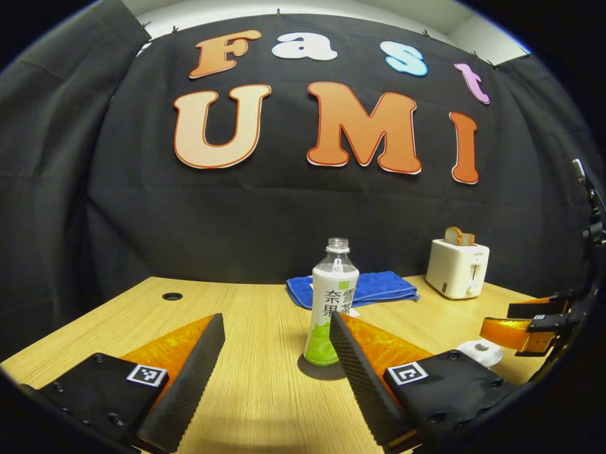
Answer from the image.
estimated depth of the towel near (378, 286) - 21.7in
estimated depth of the spot at (136, 245) - 22.6in
estimated depth of the spot at (159, 245) - 23.1in
estimated depth of the spot at (194, 104) - 21.4in
estimated depth of the spot at (104, 329) - 10.2in
estimated depth of the spot at (163, 313) - 15.4in
sensor-to-spot at (87, 253) distance - 20.3in
d(the spot at (163, 313), the towel near (378, 286)) - 21.0in
